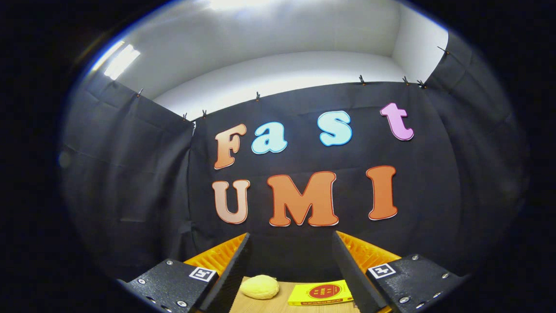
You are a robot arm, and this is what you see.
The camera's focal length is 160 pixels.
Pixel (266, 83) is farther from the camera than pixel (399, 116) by 73.5 cm.
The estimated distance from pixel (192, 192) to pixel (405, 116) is 156.4 cm.
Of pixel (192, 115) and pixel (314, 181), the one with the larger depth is pixel (192, 115).
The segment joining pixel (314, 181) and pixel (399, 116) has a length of 69.4 cm.
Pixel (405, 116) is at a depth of 71.0 cm.
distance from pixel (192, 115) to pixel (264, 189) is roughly 138.2 cm
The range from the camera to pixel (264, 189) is 84.8 cm.
